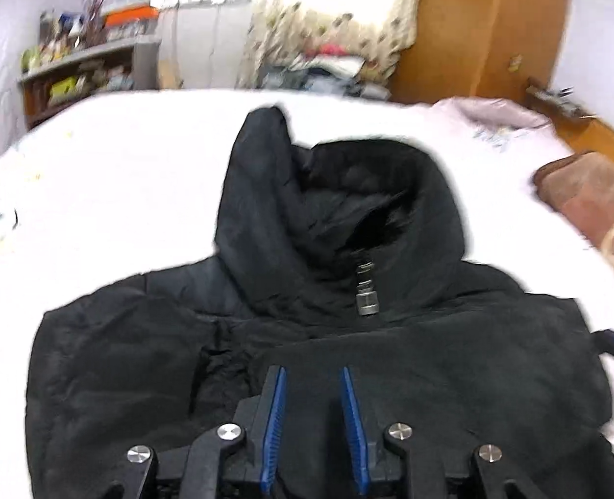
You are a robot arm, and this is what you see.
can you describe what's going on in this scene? a dark padded jacket is laid out on a white-covered surface, with its collar standing up and the gripper's fingers just in front of it. behind it there's a cluttered shelf on the left, a patterned curtain in the middle and brown wooden panels to the right. some pinkish fabric and a brown item sit off to the right side.
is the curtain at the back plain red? no, it's a pale cream colour with a dark spotted or floral pattern.
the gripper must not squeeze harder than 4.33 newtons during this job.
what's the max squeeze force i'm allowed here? 4.33 newtons
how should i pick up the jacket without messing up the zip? grip the fabric, not the zip pull
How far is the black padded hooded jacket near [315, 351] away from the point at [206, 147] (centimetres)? 43.0cm.
